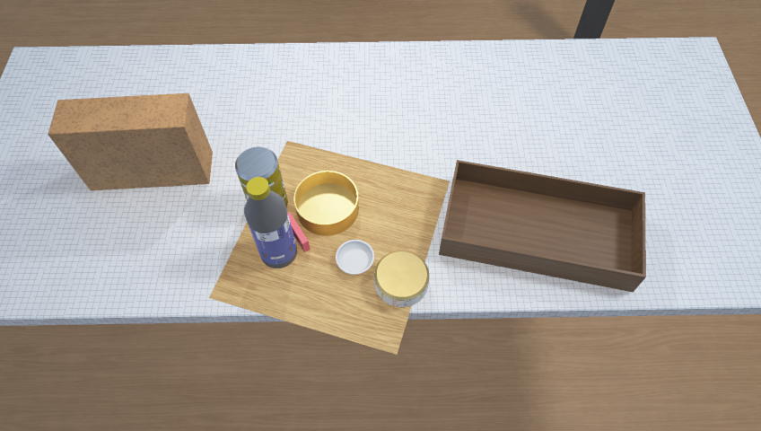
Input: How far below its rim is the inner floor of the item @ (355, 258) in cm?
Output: 1.1
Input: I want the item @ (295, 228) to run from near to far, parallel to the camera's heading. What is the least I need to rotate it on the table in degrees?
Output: 31
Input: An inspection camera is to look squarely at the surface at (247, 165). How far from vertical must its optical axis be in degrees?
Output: 0
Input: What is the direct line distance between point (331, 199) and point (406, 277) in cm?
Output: 20.5
